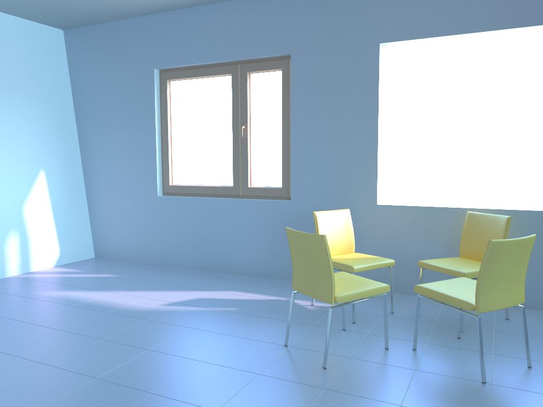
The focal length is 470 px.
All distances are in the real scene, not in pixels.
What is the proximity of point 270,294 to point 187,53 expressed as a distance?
2.40 m

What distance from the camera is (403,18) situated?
358cm

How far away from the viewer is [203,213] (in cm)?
455

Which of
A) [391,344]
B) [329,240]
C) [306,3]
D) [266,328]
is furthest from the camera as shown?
[306,3]

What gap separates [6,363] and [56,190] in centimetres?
268

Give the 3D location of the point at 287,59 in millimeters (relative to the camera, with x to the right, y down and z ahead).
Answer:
(140, -1249, 4081)

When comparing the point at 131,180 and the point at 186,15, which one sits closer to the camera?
the point at 186,15

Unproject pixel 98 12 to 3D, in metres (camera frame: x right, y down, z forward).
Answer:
(-1.67, -1.85, 4.54)

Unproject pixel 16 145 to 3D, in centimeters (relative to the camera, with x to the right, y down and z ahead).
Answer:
(-245, -56, 453)

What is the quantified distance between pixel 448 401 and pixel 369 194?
77.2 inches

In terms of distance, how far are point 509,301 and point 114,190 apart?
3973mm

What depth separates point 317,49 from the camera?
3895mm

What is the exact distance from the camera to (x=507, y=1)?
3.27 meters

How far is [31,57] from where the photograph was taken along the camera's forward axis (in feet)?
15.6

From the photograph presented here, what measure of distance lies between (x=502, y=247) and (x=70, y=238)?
4237 millimetres

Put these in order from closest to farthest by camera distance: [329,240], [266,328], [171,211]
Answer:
[266,328] → [329,240] → [171,211]

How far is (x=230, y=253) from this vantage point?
14.6ft

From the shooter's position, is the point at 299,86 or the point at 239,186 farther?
the point at 239,186

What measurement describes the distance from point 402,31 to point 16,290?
3752mm

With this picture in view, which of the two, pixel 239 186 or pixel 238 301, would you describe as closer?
pixel 238 301

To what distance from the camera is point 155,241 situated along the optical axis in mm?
4836

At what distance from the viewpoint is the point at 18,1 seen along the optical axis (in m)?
4.21

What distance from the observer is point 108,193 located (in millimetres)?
5060
